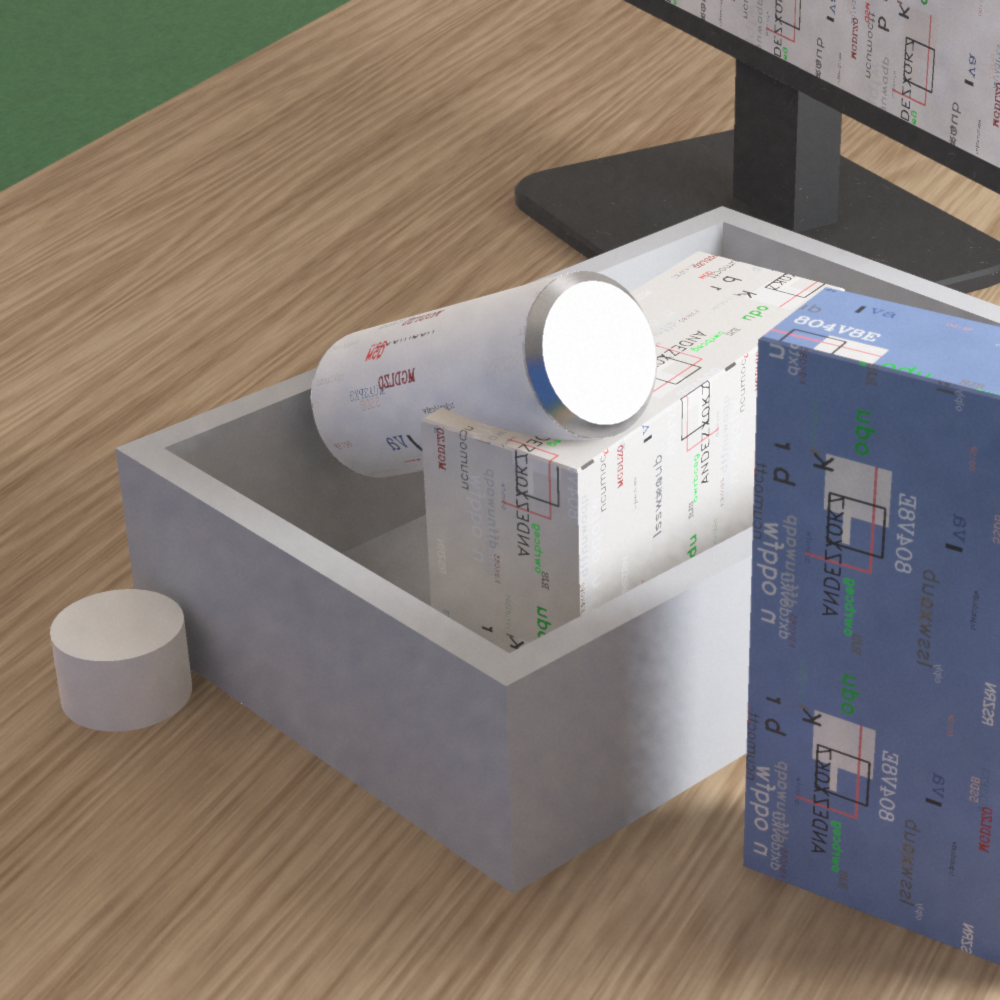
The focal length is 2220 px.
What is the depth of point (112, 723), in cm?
74.0
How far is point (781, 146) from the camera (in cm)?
105.5
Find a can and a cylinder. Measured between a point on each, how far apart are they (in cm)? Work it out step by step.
Can: pixel (489, 371), depth ≈ 69.6 cm
Cylinder: pixel (121, 659), depth ≈ 72.9 cm
Offset in the image plane ≈ 15.2 cm
Depth offset = 72.9 - 69.6 = 3.3 cm
Total distance = √(offset in the image plane² + depth offset²) = √(15.2² + 3.3²) = 15.6 cm
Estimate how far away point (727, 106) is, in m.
1.25
